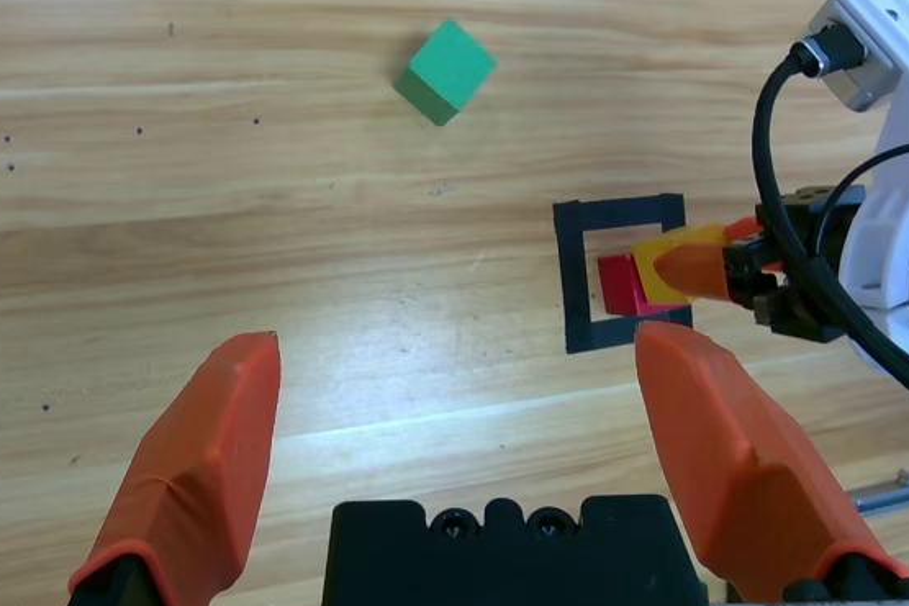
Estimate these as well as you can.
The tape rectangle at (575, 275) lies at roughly 0.441 meters from the camera.
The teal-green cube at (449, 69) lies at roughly 0.374 meters from the camera.
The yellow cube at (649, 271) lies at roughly 0.396 meters from the camera.
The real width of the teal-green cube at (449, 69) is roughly 0.054 meters.
